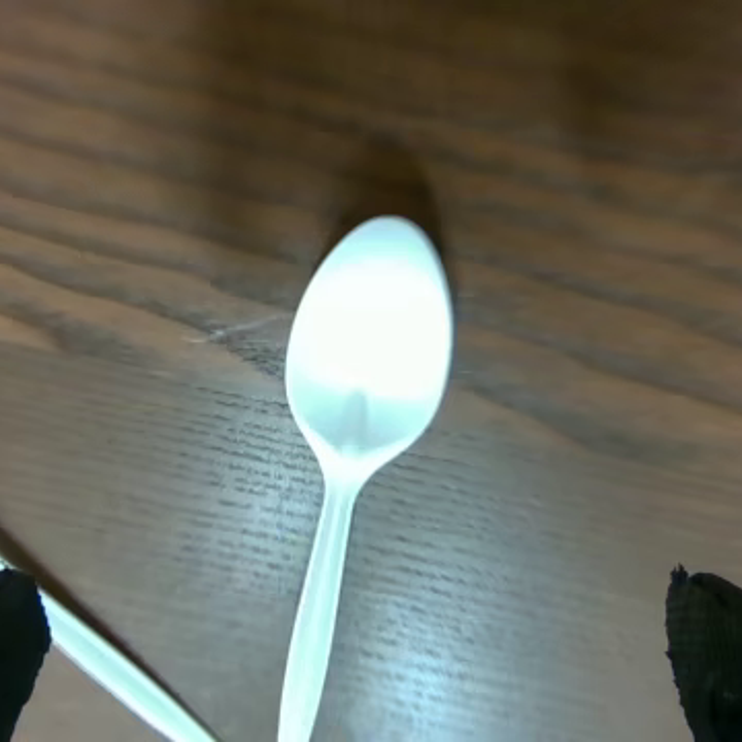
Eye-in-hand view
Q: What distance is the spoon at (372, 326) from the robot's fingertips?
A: 7.4 centimeters
